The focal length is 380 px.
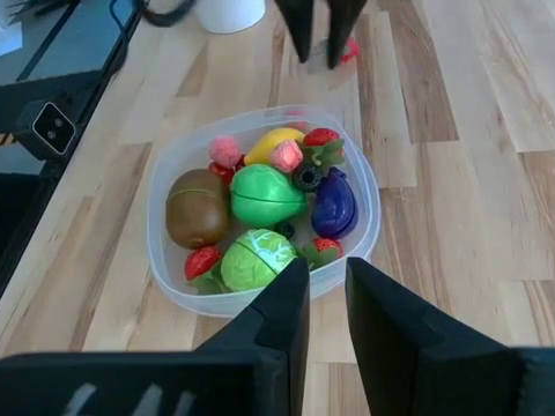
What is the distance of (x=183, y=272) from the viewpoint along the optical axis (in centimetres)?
31.2

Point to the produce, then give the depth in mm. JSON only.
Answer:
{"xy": [267, 193], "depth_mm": 282}

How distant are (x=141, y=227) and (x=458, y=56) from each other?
371mm

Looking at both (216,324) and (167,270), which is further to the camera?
(167,270)

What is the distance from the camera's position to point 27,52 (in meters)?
2.309

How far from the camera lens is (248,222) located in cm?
29.2

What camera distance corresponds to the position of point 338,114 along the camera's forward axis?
1.255 feet

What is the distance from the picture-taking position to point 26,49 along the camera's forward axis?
2331 mm

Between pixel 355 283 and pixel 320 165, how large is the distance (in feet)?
0.662

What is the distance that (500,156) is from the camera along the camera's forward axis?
1.035ft

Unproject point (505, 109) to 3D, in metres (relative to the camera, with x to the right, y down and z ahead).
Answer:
(0.216, -0.094, 0.344)

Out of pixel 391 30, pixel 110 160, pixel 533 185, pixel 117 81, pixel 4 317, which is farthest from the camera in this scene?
pixel 117 81

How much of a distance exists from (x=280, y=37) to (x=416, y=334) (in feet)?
1.585

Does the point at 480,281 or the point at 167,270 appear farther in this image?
the point at 167,270

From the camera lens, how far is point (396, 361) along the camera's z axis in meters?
0.066

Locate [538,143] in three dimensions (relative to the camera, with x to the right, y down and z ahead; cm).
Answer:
(22.7, -5.6, 31.5)

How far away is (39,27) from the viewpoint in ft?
8.112

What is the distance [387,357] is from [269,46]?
466 mm
